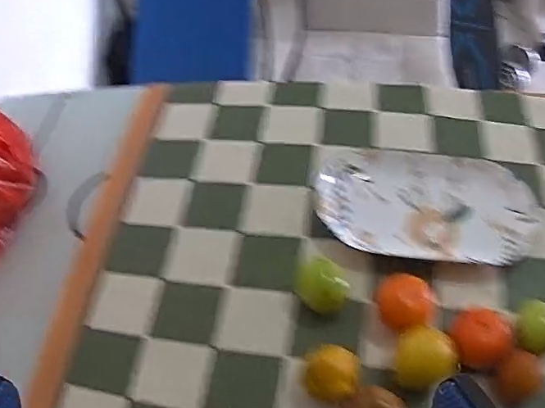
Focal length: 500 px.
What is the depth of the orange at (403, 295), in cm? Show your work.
Physical span ~ 6.2 cm
Opposite edges: (397, 272), (413, 327)
Span in pixels = sqrt((413 - 397)**2 + (327 - 272)**2) = 57 px
Distance from the camera = focal length * physical span / span in pixels = 500 * 6.2 / 57 = 54.4 cm
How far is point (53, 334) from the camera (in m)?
0.579
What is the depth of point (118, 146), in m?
0.741
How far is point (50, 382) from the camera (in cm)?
54.5
